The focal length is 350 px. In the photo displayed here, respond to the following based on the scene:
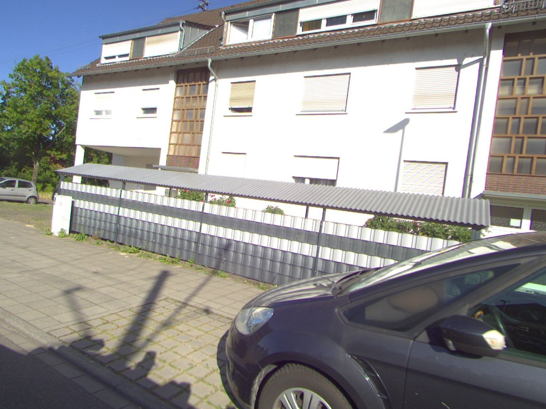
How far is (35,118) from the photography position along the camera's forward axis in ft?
86.3

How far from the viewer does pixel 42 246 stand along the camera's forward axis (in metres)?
7.55

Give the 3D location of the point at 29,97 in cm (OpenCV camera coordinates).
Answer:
(-2152, -913, 3042)

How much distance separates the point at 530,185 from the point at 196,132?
1170 cm

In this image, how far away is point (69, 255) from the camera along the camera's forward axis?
22.8 ft

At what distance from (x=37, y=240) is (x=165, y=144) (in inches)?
325

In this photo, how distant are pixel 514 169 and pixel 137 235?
1151 cm

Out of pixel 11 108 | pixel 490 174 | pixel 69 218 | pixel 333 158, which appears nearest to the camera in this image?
pixel 69 218

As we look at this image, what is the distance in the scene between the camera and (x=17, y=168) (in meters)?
47.3

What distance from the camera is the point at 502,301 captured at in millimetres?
2983

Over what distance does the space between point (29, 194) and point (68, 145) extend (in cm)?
1160

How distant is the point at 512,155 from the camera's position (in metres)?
9.55

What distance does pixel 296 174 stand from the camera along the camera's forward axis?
12.6m

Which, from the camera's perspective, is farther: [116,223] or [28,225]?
[28,225]

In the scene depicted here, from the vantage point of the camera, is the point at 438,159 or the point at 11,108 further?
the point at 11,108

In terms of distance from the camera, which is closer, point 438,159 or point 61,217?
point 61,217

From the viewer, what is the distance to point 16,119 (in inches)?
1017

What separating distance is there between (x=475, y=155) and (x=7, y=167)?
53.7 meters

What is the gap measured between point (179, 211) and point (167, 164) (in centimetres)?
887

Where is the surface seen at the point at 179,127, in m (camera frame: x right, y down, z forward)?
(-4.22, -3.34, 15.64)

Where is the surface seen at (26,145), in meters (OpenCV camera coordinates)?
(-21.26, -4.85, 29.59)

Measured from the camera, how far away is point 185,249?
7149 millimetres

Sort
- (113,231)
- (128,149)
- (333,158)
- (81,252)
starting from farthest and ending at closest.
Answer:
(128,149) → (333,158) → (113,231) → (81,252)
